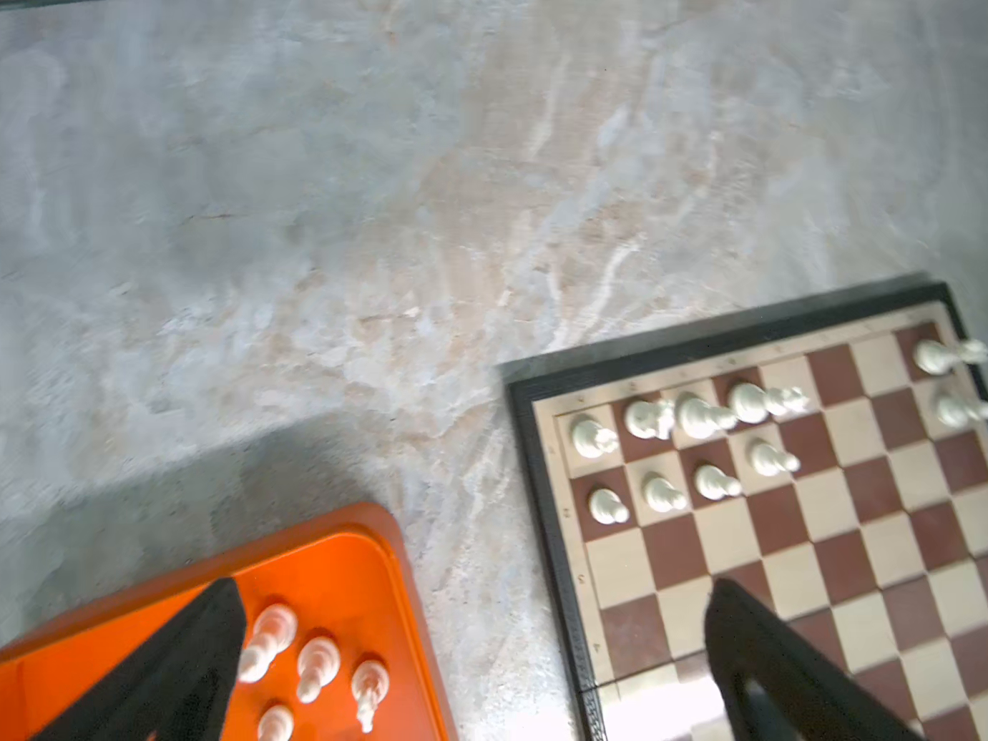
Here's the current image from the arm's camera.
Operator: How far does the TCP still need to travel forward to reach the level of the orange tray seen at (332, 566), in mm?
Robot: Approx. 109 millimetres.
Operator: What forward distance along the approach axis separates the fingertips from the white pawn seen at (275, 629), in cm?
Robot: Approx. 8.4 centimetres.
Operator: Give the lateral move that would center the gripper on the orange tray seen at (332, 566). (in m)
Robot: 0.070 metres to the left.
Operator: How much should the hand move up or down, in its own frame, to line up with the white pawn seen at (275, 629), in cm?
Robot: 13.6 centimetres down.
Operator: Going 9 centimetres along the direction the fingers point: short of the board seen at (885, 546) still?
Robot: Yes.
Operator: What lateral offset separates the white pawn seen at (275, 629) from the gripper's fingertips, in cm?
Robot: 9.2 centimetres to the left.
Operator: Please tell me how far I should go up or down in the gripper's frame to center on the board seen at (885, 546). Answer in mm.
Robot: 136 millimetres down.
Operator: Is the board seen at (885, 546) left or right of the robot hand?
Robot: Right.
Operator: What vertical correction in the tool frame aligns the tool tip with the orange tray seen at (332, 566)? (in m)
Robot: 0.127 metres down.
